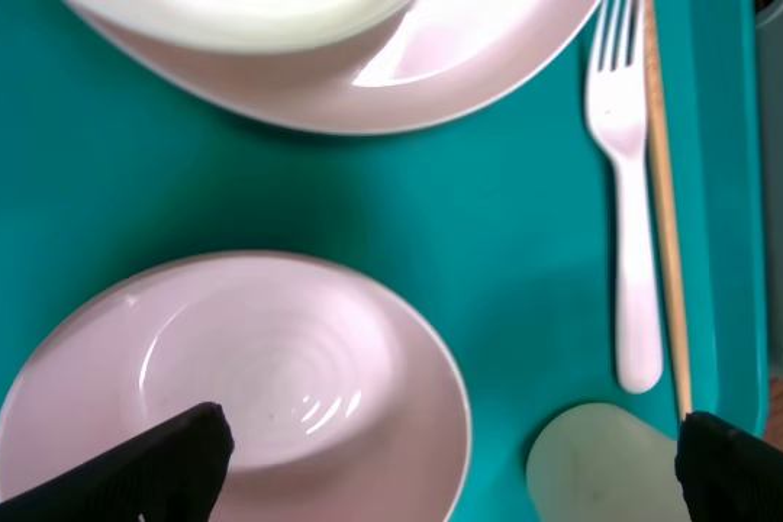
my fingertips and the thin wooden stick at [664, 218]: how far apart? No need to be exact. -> Around 144mm.
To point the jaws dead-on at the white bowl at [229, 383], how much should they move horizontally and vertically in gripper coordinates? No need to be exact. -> Left: 79mm, down: 40mm.
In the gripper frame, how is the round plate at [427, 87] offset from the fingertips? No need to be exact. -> Left: 9mm, up: 56mm, forward: 92mm.
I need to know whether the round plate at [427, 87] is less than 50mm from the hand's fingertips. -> No.
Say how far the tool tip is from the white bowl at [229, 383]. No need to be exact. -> Around 107mm.
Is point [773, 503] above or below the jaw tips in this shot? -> Below.
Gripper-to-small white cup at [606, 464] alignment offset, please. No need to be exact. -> Right: 55mm, down: 66mm.
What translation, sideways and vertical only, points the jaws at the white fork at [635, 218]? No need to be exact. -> Right: 73mm, up: 5mm.
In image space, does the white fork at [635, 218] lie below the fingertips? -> No.
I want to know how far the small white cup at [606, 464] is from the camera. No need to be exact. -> Around 167mm.
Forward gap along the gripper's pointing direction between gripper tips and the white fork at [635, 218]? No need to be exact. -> Around 107mm.
